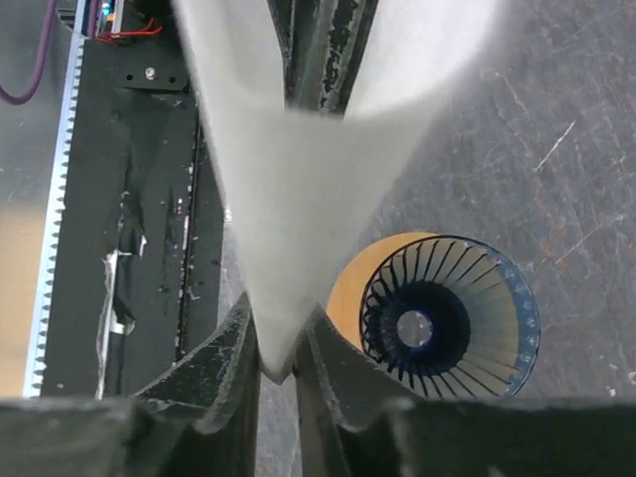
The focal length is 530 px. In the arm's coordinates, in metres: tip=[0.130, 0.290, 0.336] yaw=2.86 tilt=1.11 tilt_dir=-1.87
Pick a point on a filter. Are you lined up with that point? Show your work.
Filter: pixel (448, 309)
Going straight down, the gripper lands at: (262, 342)
Offset right in the image ≈ 0.116 m
Offset up in the image ≈ 0.015 m
Image right, in the arm's axes = (cos(yaw), sin(yaw)) = (cos(2.86), sin(2.86)) = (-0.961, 0.278)
Image up, in the arm's axes = (-sin(yaw), cos(yaw)) = (-0.278, -0.961)
Move = offset right * image right + offset up * image up = 0.116 * (-0.961, 0.278) + 0.015 * (-0.278, -0.961) = (-0.116, 0.018) m
Goal = tip + move = (0.130, 0.290) + (-0.116, 0.018) = (0.014, 0.308) m
Distance to move = sqrt((-0.116)^2 + 0.018^2) = 0.117 m
Lined up (within 0.02 m)? 0.117 >= 0.02, so no
